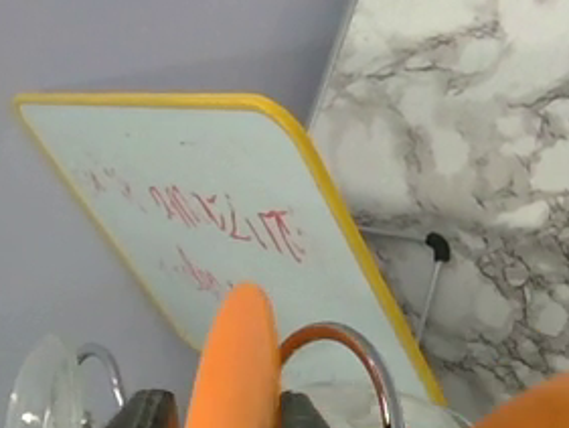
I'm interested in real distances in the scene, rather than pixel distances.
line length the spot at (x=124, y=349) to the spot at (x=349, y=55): 32.9 cm
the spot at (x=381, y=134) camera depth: 65.4 cm
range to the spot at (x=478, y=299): 54.1 cm
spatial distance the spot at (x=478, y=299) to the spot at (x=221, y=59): 32.3 cm
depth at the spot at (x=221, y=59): 71.9 cm
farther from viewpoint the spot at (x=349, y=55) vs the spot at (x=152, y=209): The spot at (x=349, y=55)
